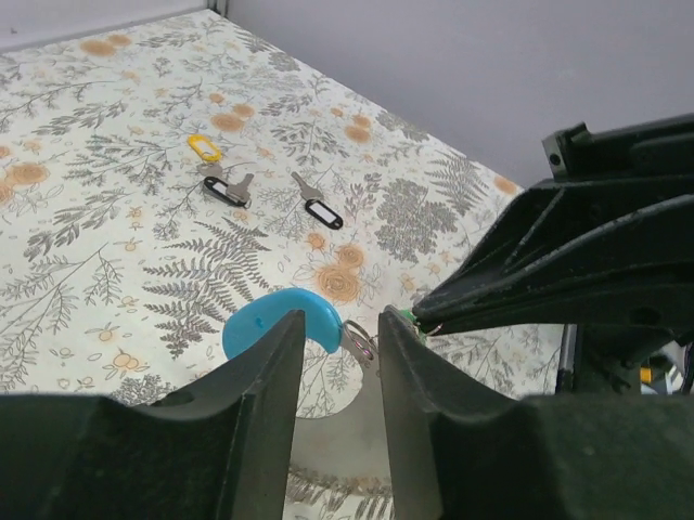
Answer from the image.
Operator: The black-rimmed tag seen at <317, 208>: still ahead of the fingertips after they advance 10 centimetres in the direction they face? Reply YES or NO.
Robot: YES
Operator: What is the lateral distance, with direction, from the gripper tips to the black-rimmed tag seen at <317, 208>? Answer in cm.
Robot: Left: 3.1 centimetres
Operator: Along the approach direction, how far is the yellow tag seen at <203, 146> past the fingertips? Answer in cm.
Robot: 32.5 centimetres
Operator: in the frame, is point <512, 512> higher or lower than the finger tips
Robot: Lower
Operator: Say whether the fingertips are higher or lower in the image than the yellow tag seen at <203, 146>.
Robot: Lower
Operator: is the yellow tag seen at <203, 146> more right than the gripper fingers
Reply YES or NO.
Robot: NO
